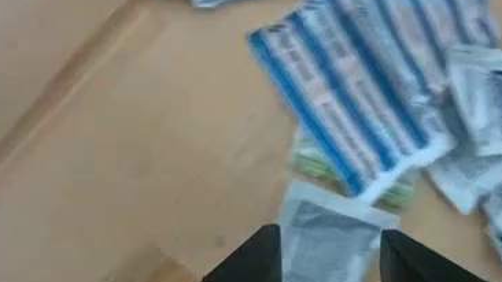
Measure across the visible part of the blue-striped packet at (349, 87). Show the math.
Physical size ~ 7.9 cm
Endpoints: (296, 10), (406, 170)
Apparent size = sqrt((406 - 296)**2 + (170 - 10)**2) = 194 px
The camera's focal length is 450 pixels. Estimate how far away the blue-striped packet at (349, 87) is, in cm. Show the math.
Distance from the camera = focal length * physical size / apparent size = 450 * 7.9 / 194 = 18.3 cm
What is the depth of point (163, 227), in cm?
16.6
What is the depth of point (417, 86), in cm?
18.4
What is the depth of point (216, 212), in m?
0.17
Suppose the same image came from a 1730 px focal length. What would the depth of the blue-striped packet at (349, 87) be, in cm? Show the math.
Distance from the camera = focal length * physical size / apparent size = 1730 * 7.9 / 194 = 70.4 cm
